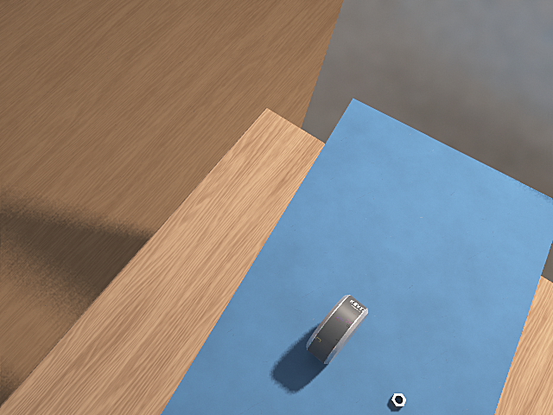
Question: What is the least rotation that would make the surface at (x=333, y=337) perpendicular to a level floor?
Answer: 48 degrees

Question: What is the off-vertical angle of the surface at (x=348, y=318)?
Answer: 88 degrees

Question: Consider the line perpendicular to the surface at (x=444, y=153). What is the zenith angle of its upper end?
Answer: 0 degrees

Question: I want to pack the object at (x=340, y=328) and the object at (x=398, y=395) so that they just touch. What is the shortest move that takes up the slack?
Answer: 3 inches

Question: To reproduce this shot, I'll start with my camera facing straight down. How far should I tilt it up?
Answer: 34 degrees

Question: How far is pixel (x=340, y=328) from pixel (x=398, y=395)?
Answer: 5 inches

